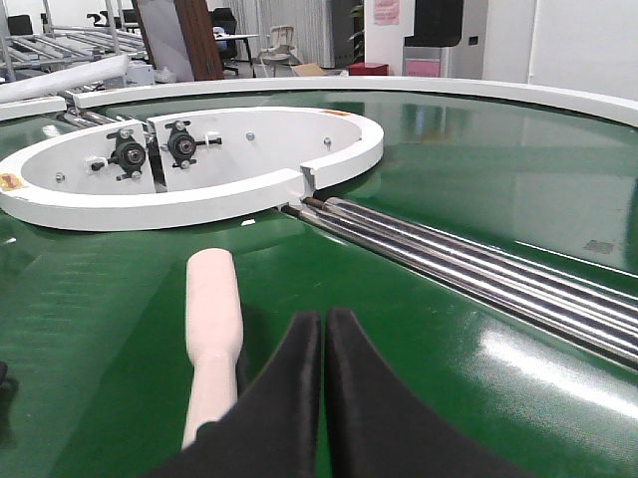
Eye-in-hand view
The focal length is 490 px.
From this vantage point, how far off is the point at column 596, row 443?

11.5 in

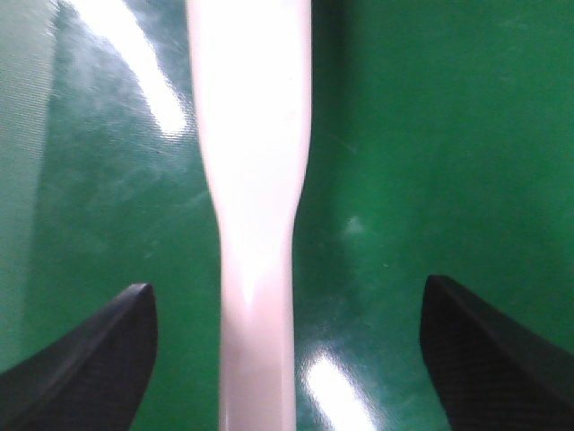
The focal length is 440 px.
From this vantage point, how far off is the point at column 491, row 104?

7.9 in

